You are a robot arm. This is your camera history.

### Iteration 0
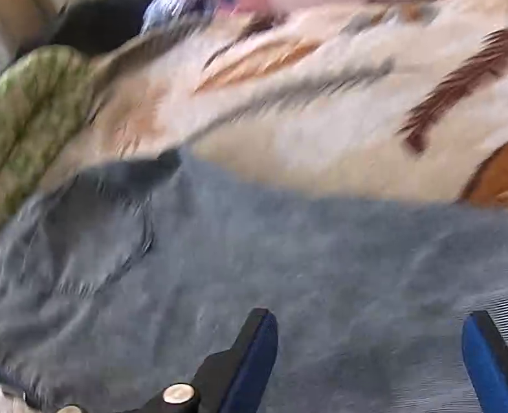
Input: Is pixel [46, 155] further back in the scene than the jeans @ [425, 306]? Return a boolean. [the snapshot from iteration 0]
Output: true

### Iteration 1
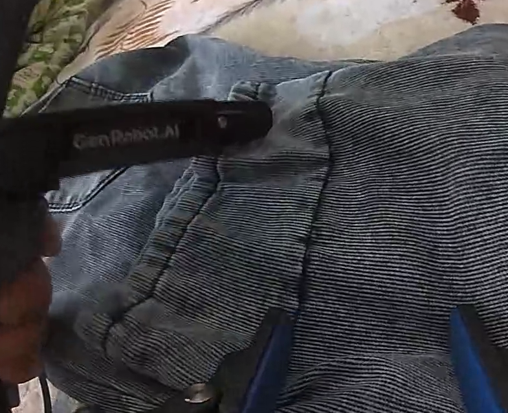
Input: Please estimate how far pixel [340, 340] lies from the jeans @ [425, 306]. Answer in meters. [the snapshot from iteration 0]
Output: I get 0.043 m.
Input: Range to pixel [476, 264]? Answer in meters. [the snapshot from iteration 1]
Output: Approximately 0.103 m.
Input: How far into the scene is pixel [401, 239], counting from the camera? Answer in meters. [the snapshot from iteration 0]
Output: Around 0.201 m.
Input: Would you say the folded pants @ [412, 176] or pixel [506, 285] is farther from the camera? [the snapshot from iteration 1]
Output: It's the folded pants @ [412, 176].
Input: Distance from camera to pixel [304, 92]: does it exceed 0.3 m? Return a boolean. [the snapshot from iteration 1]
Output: false
